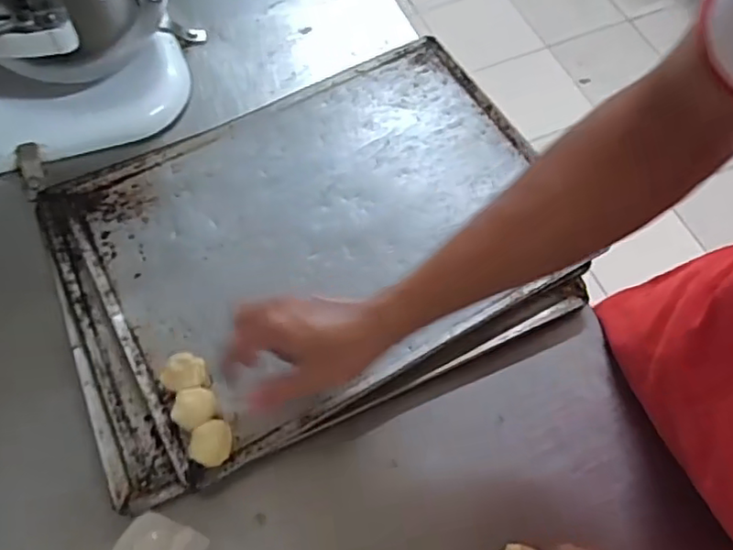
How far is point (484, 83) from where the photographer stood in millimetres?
1807

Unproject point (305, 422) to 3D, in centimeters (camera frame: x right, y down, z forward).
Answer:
(-5.2, 12.5, 51.6)

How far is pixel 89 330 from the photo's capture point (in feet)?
1.807

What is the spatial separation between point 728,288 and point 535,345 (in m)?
0.182

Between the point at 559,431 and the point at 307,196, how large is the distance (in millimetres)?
330

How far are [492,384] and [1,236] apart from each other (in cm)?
52.8

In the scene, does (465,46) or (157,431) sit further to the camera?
(465,46)

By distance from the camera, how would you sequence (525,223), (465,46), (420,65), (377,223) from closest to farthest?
1. (525,223)
2. (377,223)
3. (420,65)
4. (465,46)

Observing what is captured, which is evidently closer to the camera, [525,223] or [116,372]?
[525,223]

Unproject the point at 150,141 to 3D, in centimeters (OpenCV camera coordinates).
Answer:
(-23.9, -14.8, 67.2)

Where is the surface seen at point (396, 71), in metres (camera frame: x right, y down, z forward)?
(0.034, -0.232, 0.693)

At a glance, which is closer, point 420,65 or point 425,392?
point 425,392

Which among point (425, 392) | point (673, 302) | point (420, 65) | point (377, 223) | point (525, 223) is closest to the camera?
point (525, 223)

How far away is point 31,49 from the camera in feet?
1.754

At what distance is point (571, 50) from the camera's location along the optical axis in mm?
1843

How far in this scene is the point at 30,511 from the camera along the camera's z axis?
51.1cm

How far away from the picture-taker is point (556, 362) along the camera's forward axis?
1.844 feet

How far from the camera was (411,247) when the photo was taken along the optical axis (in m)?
0.595

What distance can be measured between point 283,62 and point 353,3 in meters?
0.132

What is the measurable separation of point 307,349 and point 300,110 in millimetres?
332

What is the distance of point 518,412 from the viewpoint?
0.545 m

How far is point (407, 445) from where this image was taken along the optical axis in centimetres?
52.7

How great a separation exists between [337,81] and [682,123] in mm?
414
